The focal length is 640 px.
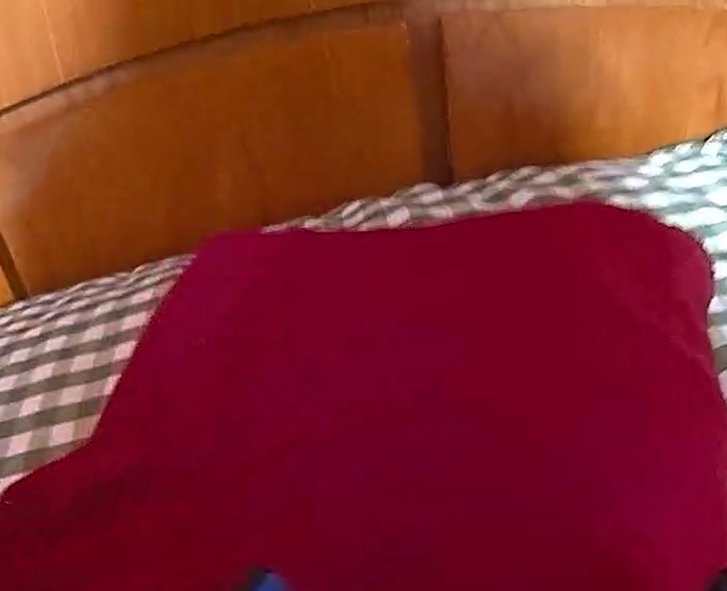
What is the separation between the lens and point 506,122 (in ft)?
1.672

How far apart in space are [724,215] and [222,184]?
380 mm

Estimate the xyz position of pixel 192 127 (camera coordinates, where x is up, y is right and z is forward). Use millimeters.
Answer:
(135, -138, 484)

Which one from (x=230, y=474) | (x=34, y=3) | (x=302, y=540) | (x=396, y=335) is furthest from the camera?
(x=34, y=3)

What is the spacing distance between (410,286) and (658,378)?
9.5cm

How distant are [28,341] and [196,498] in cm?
28.4

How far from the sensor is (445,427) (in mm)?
173

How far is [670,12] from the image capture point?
46.5cm

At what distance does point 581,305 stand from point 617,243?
2.01 inches

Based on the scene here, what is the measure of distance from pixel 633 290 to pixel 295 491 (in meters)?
0.135

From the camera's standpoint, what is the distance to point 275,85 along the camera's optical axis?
47.6cm

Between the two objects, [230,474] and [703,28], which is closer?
[230,474]

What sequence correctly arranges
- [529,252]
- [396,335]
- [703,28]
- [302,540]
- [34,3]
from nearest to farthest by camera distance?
[302,540] → [396,335] → [529,252] → [34,3] → [703,28]

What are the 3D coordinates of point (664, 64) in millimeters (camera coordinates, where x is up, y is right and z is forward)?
(213, 249, 490)

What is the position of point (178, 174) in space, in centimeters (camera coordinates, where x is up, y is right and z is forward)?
(10.1, -15.2, 50.2)

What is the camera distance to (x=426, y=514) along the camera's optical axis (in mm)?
151

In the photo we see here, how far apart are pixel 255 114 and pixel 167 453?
35.3 centimetres

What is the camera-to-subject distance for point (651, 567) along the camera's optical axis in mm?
126

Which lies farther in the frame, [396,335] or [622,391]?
[396,335]

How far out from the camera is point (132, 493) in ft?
0.583

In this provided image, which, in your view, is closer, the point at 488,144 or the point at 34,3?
the point at 34,3

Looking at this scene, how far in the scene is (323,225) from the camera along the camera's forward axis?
1.474 feet

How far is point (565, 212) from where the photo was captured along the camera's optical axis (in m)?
0.262
